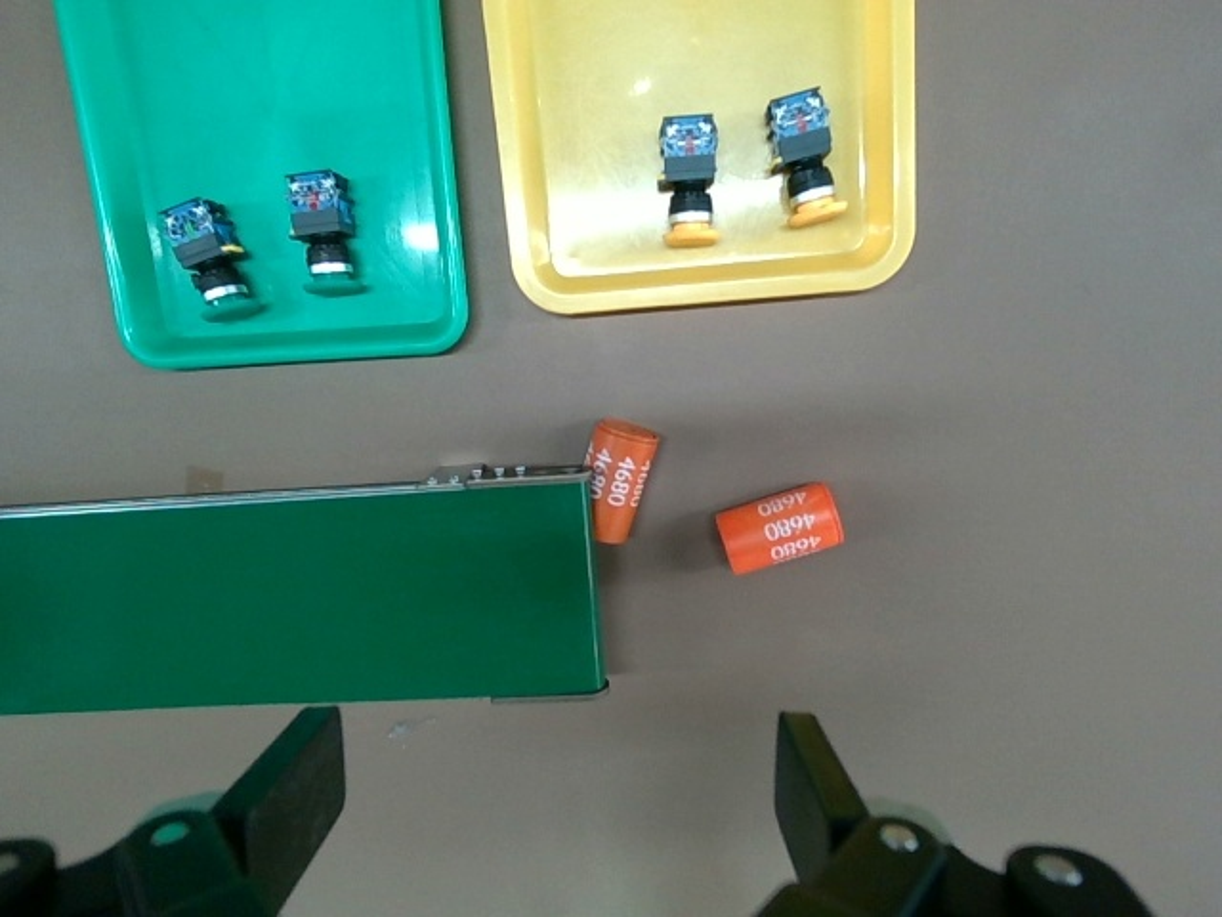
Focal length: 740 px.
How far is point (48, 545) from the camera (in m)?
0.51
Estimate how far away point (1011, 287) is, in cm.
50.7
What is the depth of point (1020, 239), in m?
0.50
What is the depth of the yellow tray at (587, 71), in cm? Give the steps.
Real size ~ 26.5 cm
Edges: (501, 157), (913, 157)
Size in the image = 913 - 501 = 412 px
Depth = focal length * real size / size in the image = 740 * 26.5 / 412 = 47.6 cm
